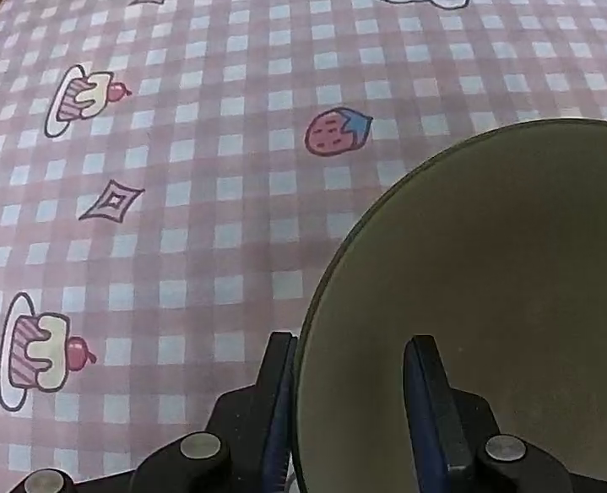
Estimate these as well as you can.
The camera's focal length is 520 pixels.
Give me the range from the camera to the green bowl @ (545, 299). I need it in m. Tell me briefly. The green bowl @ (545, 299) is at a depth of 0.14 m.
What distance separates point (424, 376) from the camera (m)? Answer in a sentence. Relative to the camera, point (424, 376) sits at a depth of 0.10 m.
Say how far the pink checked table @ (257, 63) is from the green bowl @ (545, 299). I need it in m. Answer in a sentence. Measured in 3D, the distance from the pink checked table @ (257, 63) to the green bowl @ (545, 299) is 0.19 m.
